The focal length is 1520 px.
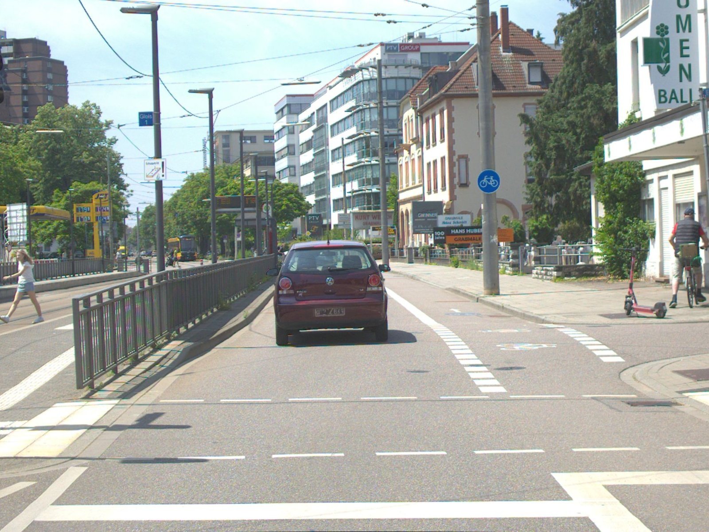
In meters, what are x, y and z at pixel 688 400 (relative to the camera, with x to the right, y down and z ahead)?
(3.17, 1.27, 14.40)

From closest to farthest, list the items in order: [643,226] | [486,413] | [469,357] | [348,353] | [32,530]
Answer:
[32,530] < [486,413] < [469,357] < [348,353] < [643,226]

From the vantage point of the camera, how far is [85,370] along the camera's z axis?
1740cm

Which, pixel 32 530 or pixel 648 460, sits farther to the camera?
pixel 648 460

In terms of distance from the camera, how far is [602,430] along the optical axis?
12164 mm

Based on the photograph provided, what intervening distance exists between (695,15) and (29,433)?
82.4 ft

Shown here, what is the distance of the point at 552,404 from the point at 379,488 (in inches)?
199

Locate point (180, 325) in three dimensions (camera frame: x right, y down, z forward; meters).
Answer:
(-2.38, 0.80, 20.82)

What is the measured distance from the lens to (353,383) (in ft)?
53.5

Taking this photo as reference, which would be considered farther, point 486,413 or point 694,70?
point 694,70

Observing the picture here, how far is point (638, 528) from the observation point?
8.05 meters

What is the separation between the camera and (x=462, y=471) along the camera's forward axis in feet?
33.2

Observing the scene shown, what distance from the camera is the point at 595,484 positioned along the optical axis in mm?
9527

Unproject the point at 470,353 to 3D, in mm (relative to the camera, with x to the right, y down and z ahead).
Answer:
(1509, 1128, 19792)

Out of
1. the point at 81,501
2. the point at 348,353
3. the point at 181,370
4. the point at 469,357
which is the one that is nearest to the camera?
the point at 81,501

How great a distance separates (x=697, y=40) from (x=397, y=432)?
78.9 feet

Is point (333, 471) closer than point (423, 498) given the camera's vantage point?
No

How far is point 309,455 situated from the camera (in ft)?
35.6

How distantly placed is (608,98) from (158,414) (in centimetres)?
5138

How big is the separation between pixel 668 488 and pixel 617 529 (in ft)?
4.31

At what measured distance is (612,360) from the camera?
60.6 ft

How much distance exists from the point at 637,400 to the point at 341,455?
447 cm

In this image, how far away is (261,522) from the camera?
8333mm
